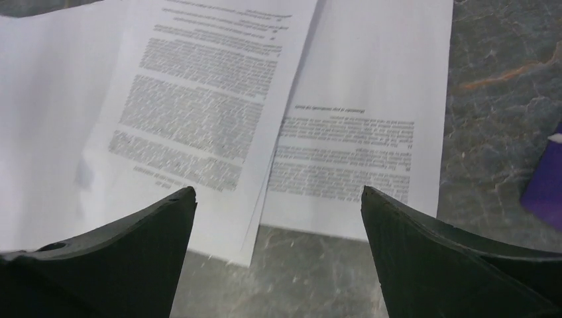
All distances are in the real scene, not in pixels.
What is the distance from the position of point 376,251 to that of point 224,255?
19.5cm

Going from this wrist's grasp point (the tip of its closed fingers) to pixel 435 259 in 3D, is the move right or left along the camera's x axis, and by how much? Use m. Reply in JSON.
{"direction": "right", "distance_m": 0.044}

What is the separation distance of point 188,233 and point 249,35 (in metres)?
0.247

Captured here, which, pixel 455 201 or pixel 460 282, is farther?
pixel 455 201

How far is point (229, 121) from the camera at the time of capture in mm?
305

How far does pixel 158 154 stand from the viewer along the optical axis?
315mm

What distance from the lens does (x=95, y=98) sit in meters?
0.342

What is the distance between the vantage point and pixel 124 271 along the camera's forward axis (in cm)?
8.3

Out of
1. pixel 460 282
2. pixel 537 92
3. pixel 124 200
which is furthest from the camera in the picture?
pixel 124 200

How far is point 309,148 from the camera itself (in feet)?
0.933

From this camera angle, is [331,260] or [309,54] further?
[309,54]

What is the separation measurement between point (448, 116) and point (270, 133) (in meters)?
0.169

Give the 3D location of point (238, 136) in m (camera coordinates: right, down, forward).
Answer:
(-0.043, -0.025, 0.300)

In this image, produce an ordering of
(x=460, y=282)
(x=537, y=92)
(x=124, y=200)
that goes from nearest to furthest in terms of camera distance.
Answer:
(x=460, y=282) → (x=537, y=92) → (x=124, y=200)

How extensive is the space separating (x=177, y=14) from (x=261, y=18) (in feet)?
0.342

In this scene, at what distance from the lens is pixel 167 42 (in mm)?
333

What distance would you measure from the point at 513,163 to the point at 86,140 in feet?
1.455

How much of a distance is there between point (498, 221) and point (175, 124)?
326 millimetres

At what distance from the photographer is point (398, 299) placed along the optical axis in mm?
103

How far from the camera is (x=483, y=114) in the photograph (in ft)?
0.845

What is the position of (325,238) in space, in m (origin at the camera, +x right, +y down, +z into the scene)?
(0.044, 0.074, 0.270)

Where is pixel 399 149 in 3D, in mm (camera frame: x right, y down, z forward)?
(113, -10, 268)

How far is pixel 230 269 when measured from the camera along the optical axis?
11.15 inches

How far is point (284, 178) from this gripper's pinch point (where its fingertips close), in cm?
13.6

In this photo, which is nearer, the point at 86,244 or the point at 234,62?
the point at 86,244

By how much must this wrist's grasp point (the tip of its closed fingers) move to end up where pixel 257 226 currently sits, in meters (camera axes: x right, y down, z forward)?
(-0.021, 0.049, 0.134)

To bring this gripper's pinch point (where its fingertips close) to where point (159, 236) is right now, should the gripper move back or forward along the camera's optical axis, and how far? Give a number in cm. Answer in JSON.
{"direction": "back", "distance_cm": 4.4}
